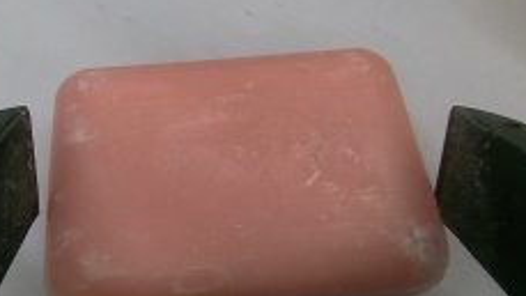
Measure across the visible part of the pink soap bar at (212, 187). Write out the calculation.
True size ≈ 6.5 cm
Endpoints: (49, 200), (423, 171)
Size in the image = √((423 − 49)² + (200 − 171)²) = 375 px
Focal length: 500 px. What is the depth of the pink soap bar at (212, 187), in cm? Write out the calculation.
Distance = focal length × true size ÷ size in the image = 500 × 6.5 ÷ 375 = 8.7 cm
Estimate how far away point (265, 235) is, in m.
0.081
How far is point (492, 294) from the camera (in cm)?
11.4
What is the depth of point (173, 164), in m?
0.088
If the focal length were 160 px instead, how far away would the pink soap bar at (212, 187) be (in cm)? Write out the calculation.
Distance = focal length × true size ÷ size in the image = 160 × 6.5 ÷ 375 = 2.8 cm
